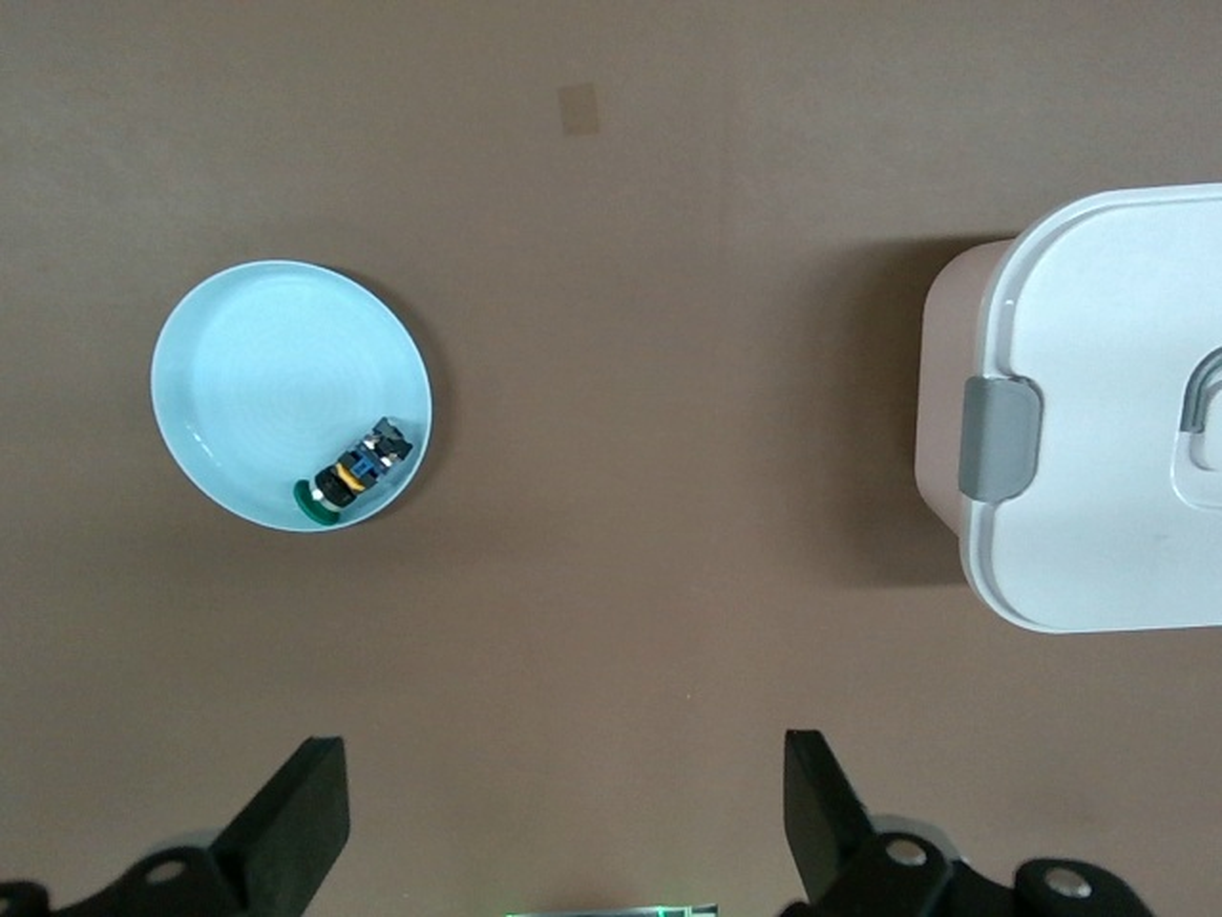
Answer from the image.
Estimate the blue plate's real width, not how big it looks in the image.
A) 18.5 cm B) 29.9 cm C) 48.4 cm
A
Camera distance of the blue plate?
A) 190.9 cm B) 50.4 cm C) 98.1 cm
B
